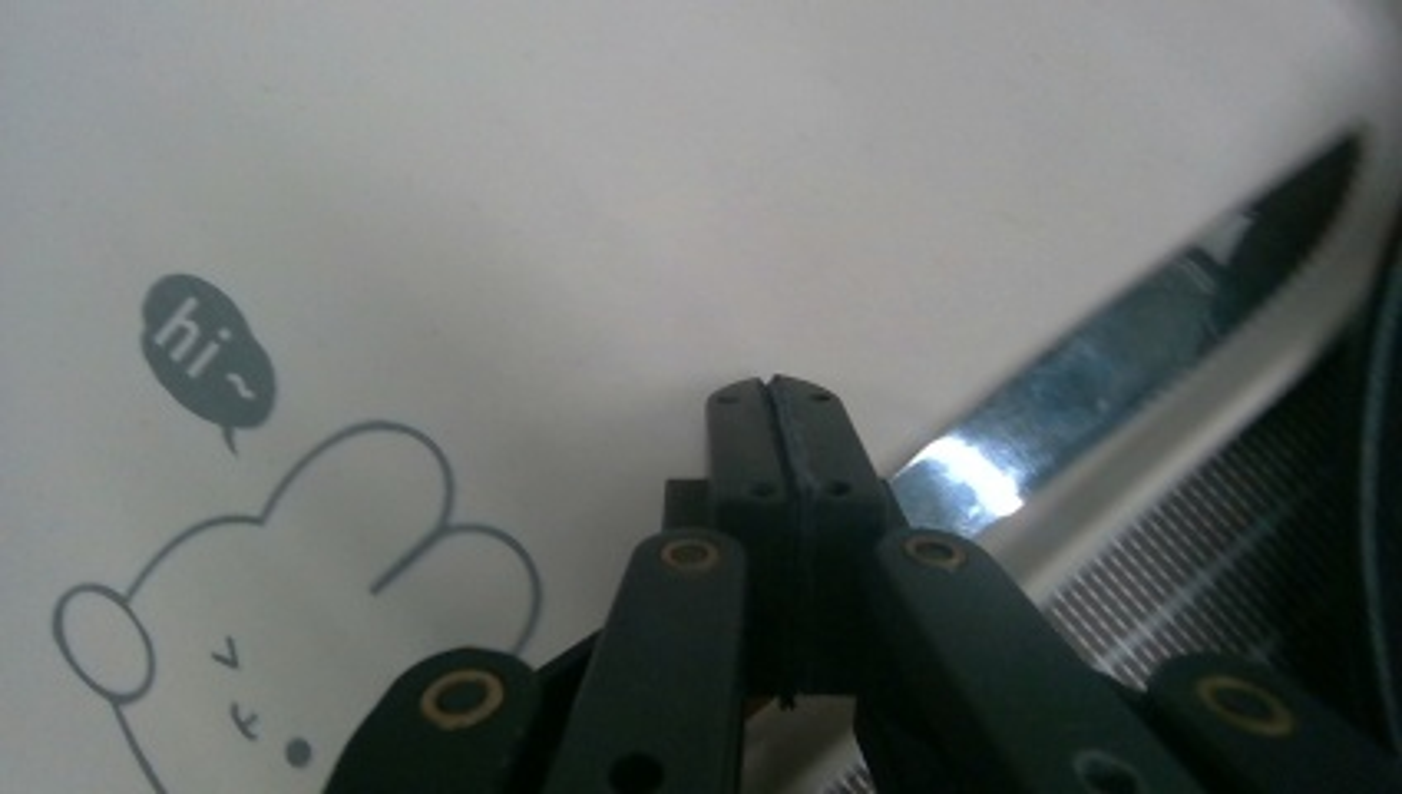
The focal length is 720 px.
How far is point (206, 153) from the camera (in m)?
0.127
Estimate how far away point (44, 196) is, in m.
0.129
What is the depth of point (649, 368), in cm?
11.7
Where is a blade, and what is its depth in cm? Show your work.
Location: (1112, 365)
Edge pixels: (1111, 303), (1173, 380)
Size in pixels = √((1173 - 1111)² + (380 - 303)²) = 99 px
Actual size ≈ 1.5 cm
Depth = focal length · actual size / size in pixels = 720 · 1.5 / 99 = 10.9 cm
